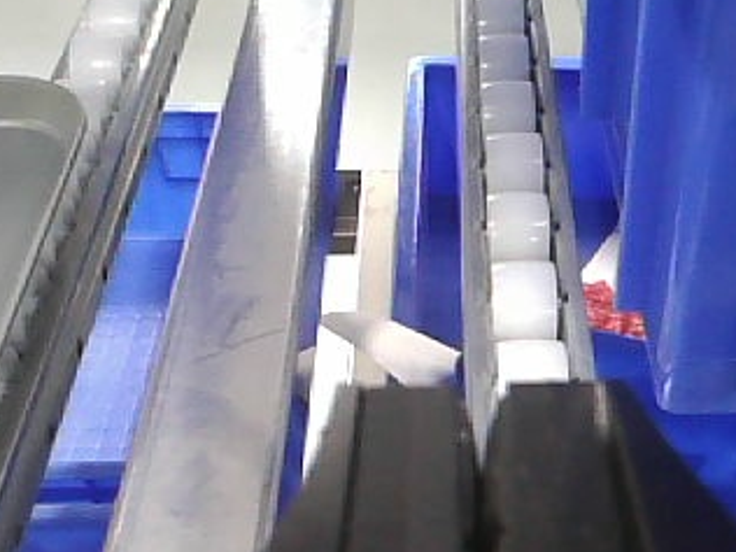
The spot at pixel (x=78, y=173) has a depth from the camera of 41.4 cm.
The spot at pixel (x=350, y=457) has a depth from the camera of 10.0 cm.
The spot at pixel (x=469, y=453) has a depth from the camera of 9.8 cm.
